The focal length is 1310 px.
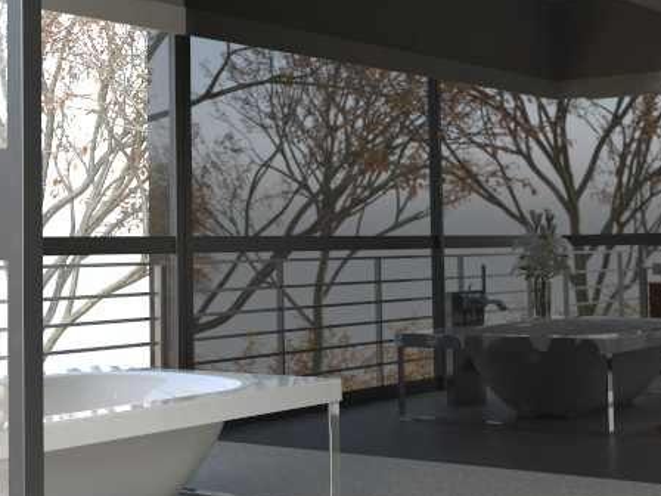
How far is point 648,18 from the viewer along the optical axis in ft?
18.0

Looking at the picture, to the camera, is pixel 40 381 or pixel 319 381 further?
pixel 319 381

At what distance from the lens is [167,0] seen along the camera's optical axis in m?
6.99

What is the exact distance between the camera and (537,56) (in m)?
5.81

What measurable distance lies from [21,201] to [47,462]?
3.22m

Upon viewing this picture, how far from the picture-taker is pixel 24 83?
1070 millimetres

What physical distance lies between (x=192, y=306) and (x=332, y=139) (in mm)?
1273

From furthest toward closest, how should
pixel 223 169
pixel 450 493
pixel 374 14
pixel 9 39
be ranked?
pixel 223 169 → pixel 374 14 → pixel 450 493 → pixel 9 39

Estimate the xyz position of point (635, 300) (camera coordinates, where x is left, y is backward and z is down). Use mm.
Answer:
(-1285, -5556, 219)

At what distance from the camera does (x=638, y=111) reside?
18.2ft

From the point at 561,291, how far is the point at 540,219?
0.33m

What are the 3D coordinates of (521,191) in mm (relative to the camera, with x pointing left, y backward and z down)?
(-856, -5870, -256)

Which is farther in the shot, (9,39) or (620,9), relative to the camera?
(620,9)

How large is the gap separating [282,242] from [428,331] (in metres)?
0.97

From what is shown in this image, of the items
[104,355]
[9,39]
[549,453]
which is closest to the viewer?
[9,39]

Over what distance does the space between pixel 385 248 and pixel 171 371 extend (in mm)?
1362

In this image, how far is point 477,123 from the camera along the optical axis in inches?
236

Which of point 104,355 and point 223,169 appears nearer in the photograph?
point 223,169

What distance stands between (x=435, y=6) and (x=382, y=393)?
1861 mm

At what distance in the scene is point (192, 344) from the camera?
23.2 ft

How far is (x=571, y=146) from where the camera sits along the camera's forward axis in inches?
225

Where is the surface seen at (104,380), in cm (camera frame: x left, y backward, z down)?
(94, -543, 54)

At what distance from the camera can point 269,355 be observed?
675 cm
